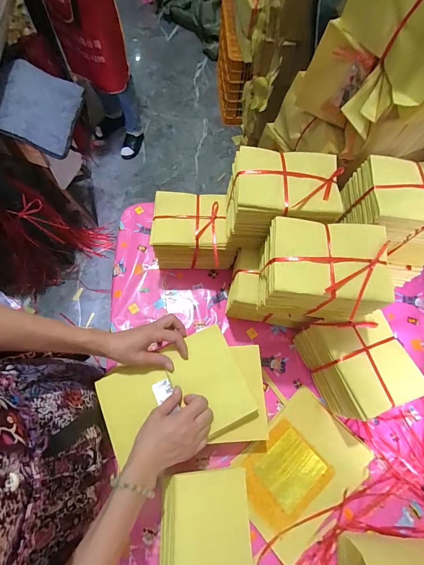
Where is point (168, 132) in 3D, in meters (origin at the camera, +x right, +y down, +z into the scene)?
(-0.264, -0.901, 1.753)

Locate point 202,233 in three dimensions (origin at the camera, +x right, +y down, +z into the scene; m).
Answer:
(-0.017, -0.091, 0.535)

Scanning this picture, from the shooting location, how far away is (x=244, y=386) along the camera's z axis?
1.604 feet

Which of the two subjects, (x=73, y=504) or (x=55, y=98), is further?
(x=55, y=98)

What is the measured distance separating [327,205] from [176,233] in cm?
26.4

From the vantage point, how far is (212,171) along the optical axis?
164.2cm

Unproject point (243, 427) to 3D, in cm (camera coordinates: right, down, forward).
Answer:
(5.3, 24.4, 48.9)

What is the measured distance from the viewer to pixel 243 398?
481 mm

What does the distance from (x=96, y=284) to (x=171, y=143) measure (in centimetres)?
95.4

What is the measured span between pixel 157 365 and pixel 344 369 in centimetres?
30.6

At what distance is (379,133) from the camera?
1.674ft

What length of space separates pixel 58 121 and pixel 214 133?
3.181ft

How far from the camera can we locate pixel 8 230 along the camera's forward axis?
118.0 cm

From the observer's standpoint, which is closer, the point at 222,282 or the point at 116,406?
the point at 116,406

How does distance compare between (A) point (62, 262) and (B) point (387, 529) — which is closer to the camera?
(B) point (387, 529)

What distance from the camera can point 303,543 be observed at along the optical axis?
47.9 centimetres

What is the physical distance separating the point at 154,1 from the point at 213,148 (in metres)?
1.314

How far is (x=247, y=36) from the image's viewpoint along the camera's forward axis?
1.312m

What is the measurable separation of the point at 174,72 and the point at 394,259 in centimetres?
207.2

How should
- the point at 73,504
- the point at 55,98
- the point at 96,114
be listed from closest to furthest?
1. the point at 73,504
2. the point at 55,98
3. the point at 96,114

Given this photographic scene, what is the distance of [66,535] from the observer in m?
0.347

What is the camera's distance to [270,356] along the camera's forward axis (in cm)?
60.1

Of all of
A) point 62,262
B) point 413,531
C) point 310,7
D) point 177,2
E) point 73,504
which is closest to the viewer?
point 73,504
